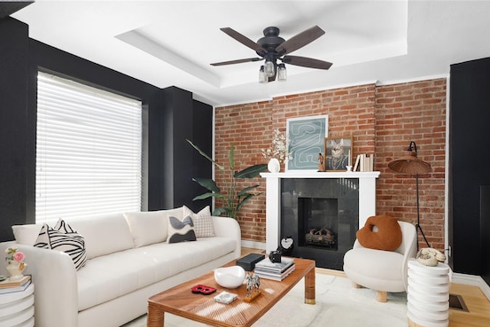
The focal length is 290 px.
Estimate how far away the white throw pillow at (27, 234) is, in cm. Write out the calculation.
Endpoints: (11, 228), (41, 228)
Real size ≈ 23.5 cm
Size in pixels = 41 − 11 = 30 px
Distance = focal length × real size / size in pixels = 290 × 23.5 / 30 = 227.2 cm
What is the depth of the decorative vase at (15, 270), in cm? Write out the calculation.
Endpoints: (6, 267), (26, 267)
Real size ≈ 13.2 cm
Size in pixels = 26 − 6 = 20 px
Distance = focal length × real size / size in pixels = 290 × 13.2 / 20 = 191.4 cm
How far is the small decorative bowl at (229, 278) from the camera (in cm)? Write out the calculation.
Endpoints: (213, 276), (245, 276)
Real size ≈ 22.9 cm
Size in pixels = 245 − 213 = 32 px
Distance = focal length × real size / size in pixels = 290 × 22.9 / 32 = 207.5 cm
